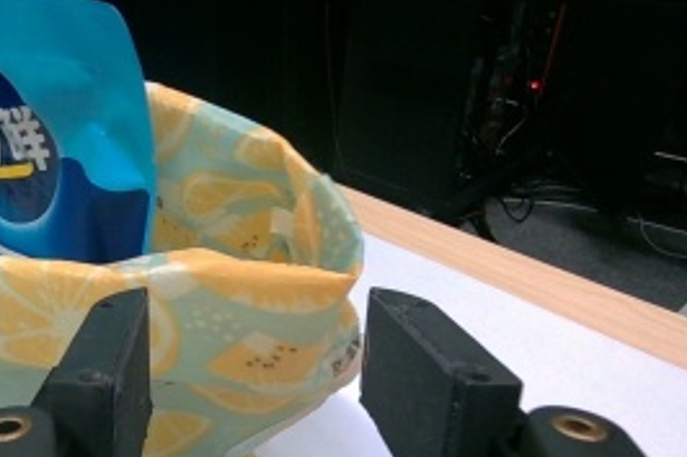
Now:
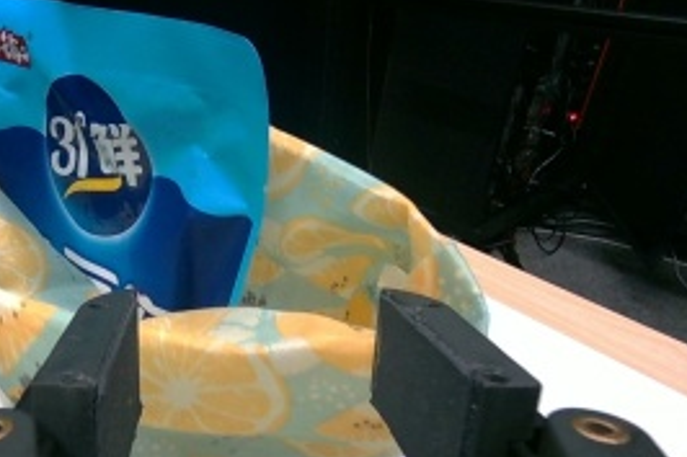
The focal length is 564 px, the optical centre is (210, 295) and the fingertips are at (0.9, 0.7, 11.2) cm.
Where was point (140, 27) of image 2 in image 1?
[23, 4]
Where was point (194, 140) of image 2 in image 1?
[90, 118]
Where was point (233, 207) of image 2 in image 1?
[132, 182]
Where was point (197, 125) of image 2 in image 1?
[89, 101]
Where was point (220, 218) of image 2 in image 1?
[122, 193]
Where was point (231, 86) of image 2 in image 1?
[109, 57]
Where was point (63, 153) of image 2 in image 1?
out of view
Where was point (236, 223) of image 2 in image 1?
[136, 197]
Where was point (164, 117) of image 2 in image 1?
[58, 96]
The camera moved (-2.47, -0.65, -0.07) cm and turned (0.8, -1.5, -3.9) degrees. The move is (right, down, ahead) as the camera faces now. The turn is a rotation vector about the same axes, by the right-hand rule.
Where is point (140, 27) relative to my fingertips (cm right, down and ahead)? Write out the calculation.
Same point in image 1: (23, 4)
Lens distortion: small
With the camera's turn undone = (23, 4) rotated by (-0.8, 1.5, 3.9) degrees = (60, 5)
Parallax in x = 60 - 140 = -80 px
Pixels from centre = 60 - 210 = -150 px
Depth = (focal length * move right - pixels from centre * move ahead) / parallax = (564 * (-2.47) - (-150) * (-0.07)) / (-80) = (-1393.08 - 10.5) / (-80) = -1403.58 / (-80) = 17.5 cm
Right of the camera = (x - centre x) * depth / focal length = (140 - 210) * 17.5 / 564 = -2.2 cm
Down from the camera = (y - centre y) * depth / focal length = (27 - 295) * 17.5 / 564 = -8.3 cm
Offset = (right, down, depth) - fingertips = (-2.2, -8.3, 17.5) - (0.9, 0.7, 11.2) = (-3.1, -9.0, 6.3) cm
Between the fingers? no
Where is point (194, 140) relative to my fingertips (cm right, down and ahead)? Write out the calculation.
Same point in image 1: (90, 118)
Lens distortion: small
With the camera's turn undone = (90, 118) rotated by (-0.8, 1.5, 3.9) degrees = (118, 120)
Parallax in x = 118 - 194 = -76 px
Pixels from centre = 118 - 210 = -92 px
Depth = (focal length * move right - pixels from centre * move ahead) / parallax = (564 * (-2.47) - (-92) * (-0.07)) / (-76) = (-1393.08 - 6.44) / (-76) = -1399.52 / (-76) = 18.4 cm
Right of the camera = (x - centre x) * depth / focal length = (194 - 210) * 18.4 / 564 = -0.5 cm
Down from the camera = (y - centre y) * depth / focal length = (140 - 295) * 18.4 / 564 = -5.1 cm
Offset = (right, down, depth) - fingertips = (-0.5, -5.1, 18.4) - (0.9, 0.7, 11.2) = (-1.4, -5.8, 7.2) cm
Between the fingers? no
